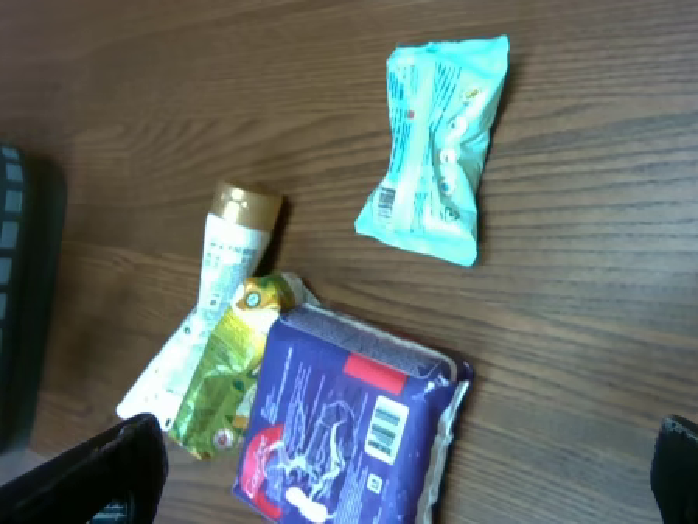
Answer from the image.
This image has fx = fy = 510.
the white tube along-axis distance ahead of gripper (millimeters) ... 260
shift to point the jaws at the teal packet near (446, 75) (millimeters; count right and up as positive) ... (22, 46)
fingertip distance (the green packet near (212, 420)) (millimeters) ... 293
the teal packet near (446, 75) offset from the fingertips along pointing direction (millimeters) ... 236
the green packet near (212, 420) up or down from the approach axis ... down
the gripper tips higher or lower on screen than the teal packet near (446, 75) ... lower
